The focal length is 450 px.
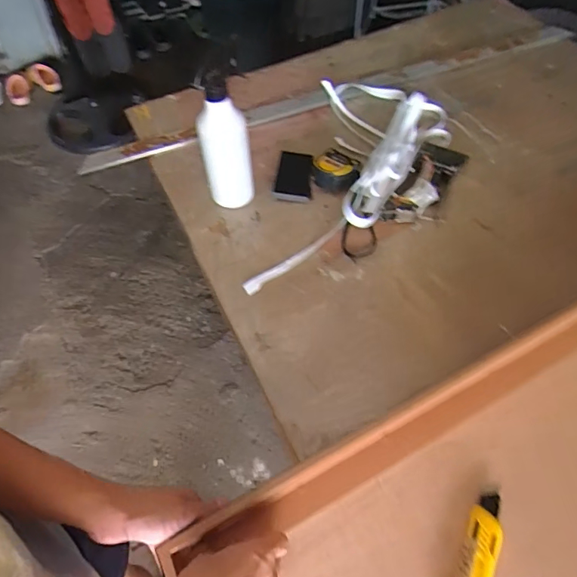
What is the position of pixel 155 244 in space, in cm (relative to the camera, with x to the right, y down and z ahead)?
(-50.0, -16.7, 168.4)

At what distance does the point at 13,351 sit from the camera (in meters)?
1.432

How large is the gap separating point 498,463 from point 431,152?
19.11 inches

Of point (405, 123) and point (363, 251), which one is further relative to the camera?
point (405, 123)

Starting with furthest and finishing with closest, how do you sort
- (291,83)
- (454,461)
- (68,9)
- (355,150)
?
(68,9)
(291,83)
(355,150)
(454,461)

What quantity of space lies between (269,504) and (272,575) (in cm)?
8.7

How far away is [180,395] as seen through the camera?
1.334 meters

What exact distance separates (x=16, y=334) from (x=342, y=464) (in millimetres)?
1361

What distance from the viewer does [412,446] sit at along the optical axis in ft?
1.649

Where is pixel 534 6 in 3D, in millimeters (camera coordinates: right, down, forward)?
(958, -1099, 1738)

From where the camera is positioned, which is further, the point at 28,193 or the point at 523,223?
the point at 28,193

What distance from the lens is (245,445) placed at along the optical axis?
4.116ft

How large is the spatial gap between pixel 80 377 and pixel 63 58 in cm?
162.8

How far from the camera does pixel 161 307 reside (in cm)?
150.9

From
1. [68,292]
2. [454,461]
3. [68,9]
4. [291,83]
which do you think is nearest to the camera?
[454,461]

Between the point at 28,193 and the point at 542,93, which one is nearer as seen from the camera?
the point at 542,93

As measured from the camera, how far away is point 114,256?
1.615 meters

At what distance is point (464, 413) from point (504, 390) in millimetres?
60

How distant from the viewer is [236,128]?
0.604 metres

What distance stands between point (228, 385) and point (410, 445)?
2.982ft

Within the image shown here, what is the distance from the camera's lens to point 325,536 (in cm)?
46.2

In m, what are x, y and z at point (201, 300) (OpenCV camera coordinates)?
(-0.293, 0.042, 1.497)

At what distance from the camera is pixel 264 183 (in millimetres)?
739
